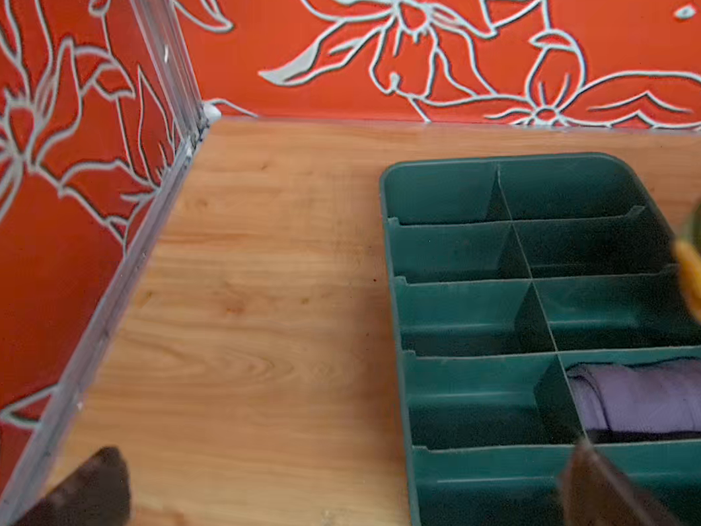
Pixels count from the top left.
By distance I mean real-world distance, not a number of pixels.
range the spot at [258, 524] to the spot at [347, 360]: 13 centimetres
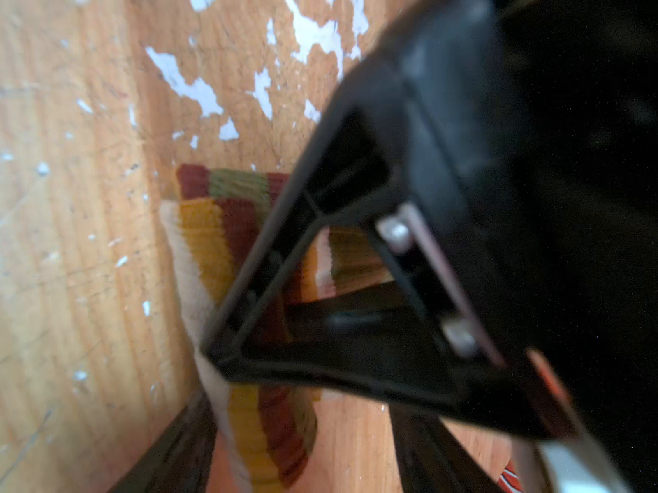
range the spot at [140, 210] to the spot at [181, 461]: 6 centimetres
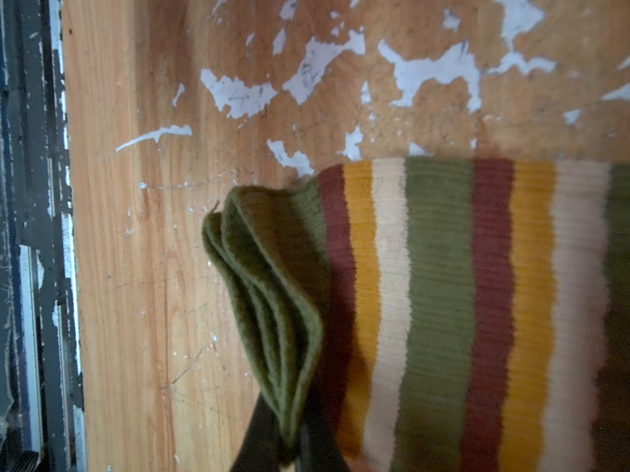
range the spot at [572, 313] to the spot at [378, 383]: 5 centimetres
